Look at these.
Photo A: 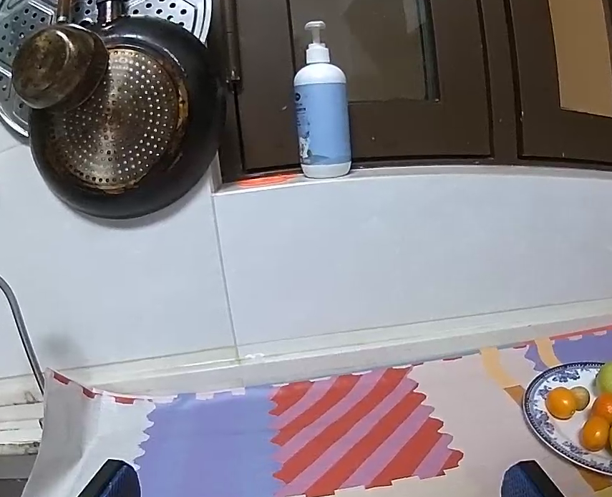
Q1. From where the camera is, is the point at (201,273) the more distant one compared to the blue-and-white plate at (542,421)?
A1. Yes

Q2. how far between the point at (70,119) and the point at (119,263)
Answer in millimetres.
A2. 178

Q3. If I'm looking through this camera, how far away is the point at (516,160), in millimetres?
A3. 571

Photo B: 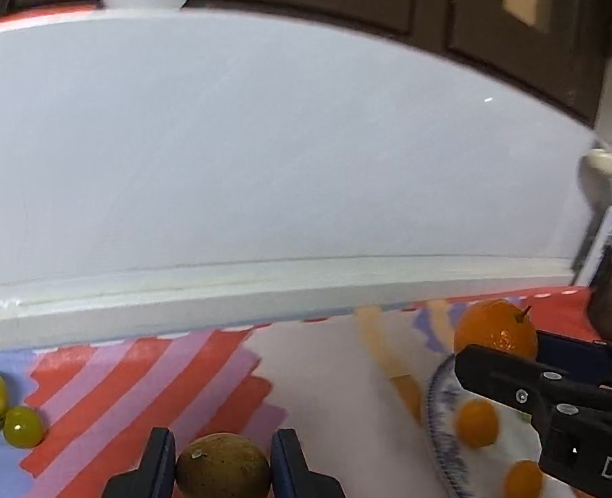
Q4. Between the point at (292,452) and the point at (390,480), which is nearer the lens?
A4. point at (292,452)

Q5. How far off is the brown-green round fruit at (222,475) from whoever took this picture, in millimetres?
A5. 97

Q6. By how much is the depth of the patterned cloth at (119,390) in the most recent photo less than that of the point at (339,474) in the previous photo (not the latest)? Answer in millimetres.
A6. 106

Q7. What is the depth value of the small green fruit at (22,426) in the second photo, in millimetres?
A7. 190

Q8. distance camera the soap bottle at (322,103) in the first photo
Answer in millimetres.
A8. 475

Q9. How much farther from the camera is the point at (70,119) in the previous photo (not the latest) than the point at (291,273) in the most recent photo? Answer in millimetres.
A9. 57

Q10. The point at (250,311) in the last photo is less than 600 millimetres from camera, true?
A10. Yes

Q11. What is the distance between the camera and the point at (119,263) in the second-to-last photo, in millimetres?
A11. 486

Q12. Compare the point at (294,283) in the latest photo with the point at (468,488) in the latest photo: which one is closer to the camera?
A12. point at (468,488) in the latest photo

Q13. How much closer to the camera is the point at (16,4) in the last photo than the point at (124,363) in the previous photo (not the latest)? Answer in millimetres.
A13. 299

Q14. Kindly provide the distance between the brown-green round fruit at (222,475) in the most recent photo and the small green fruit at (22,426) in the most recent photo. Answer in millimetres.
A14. 179

